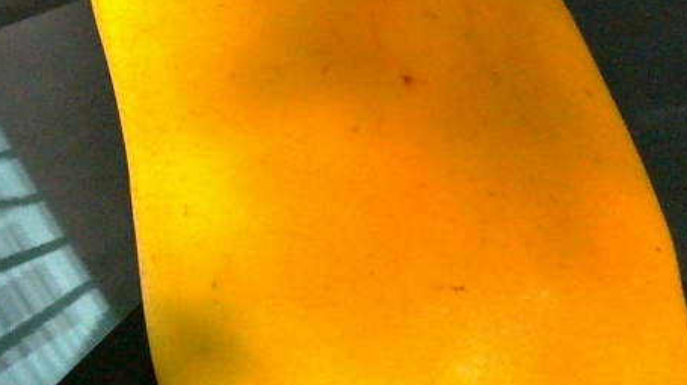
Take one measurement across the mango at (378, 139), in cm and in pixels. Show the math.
Real span ≈ 5.9 cm
Edges: (131, 182), (610, 99)
Span in pixels = √((610 − 131)² + (182 − 99)²) = 486 px
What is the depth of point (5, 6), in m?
0.577
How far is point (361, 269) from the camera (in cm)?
6.0
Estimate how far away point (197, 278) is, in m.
0.063
